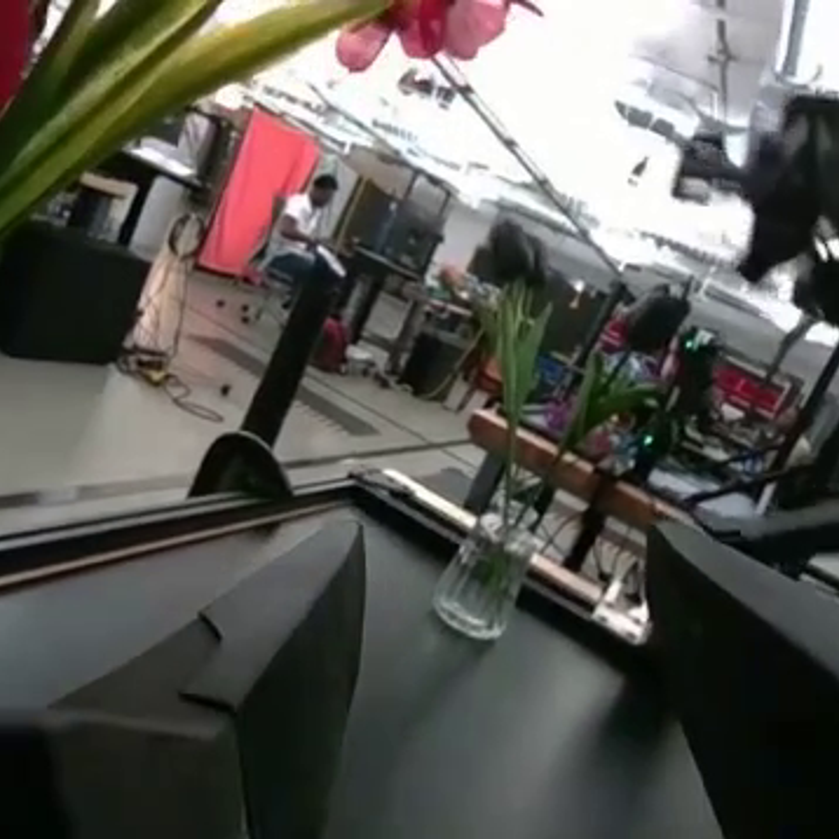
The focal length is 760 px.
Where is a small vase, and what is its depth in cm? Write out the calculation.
Position in the image: (479, 584)
Edges: (451, 561), (517, 591)
Span in the image = √((517 − 451)² + (591 − 561)²) = 72 px
Real span ≈ 6.2 cm
Depth = focal length × real span / span in the image = 760 × 6.2 / 72 = 65.4 cm
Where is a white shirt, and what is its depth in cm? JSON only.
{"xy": [303, 212], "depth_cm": 565.4}
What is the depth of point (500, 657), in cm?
61.0
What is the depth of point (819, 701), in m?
0.065
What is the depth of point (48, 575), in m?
0.448
